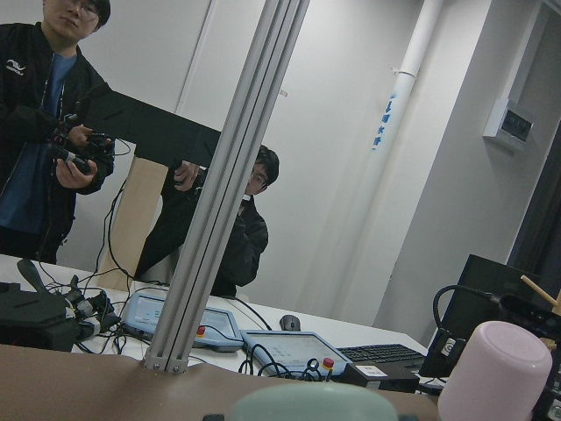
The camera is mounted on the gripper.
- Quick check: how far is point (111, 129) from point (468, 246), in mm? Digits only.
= 2382
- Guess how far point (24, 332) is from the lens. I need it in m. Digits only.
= 0.659
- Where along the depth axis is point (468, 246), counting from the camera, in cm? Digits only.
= 271.4
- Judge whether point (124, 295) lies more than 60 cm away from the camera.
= Yes
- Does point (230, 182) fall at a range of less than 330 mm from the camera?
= No
